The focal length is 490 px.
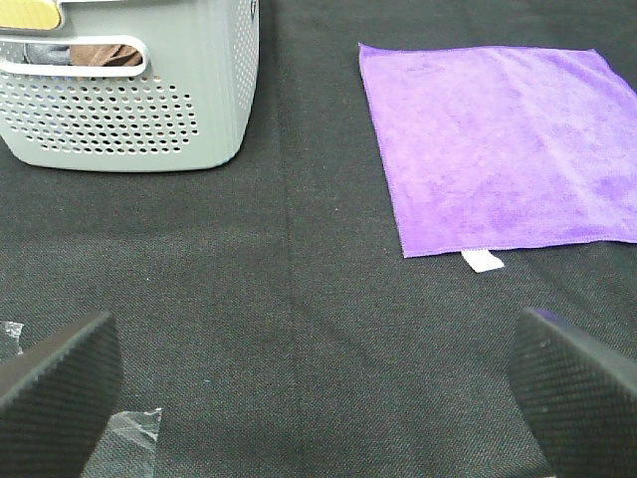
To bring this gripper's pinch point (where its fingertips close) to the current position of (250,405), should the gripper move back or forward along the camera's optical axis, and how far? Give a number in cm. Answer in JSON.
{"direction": "forward", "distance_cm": 22.5}

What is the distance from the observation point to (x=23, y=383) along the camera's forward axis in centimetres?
8.4

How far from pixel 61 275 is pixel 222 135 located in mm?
184

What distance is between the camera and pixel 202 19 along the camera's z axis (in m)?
0.36

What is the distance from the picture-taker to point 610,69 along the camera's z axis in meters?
0.61

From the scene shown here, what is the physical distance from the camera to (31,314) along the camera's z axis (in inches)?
15.36

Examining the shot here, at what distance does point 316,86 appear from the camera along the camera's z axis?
587mm

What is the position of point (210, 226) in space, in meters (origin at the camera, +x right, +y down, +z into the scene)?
(-0.097, 0.009, 0.449)

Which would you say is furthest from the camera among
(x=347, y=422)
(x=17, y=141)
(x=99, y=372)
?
(x=17, y=141)

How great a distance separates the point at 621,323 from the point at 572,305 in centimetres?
3.7

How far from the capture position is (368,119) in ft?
1.80

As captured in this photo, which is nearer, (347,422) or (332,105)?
(347,422)

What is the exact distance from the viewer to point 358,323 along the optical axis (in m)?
0.39

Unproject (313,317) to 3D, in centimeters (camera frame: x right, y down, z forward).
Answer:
(-0.3, 8.0, 39.1)

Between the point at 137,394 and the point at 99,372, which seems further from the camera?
the point at 137,394

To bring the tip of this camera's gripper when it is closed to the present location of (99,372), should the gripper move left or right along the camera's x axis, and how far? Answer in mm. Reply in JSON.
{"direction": "left", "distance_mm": 48}

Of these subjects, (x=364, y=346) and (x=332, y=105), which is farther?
(x=332, y=105)

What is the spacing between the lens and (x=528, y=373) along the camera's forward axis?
0.373 ft

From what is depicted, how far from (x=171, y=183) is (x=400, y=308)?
0.25m

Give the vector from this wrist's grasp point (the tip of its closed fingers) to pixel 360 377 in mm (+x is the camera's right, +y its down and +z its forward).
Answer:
(32, 86, 239)

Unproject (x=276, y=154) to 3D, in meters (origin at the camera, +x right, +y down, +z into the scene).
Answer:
(-0.042, -0.065, 0.512)

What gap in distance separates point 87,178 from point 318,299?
264 millimetres

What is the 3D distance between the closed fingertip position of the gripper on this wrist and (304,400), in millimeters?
248

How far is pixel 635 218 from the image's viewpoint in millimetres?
460

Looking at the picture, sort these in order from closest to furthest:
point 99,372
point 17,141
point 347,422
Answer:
point 99,372, point 347,422, point 17,141

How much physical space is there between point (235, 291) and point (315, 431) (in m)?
0.13

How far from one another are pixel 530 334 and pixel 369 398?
0.26 meters
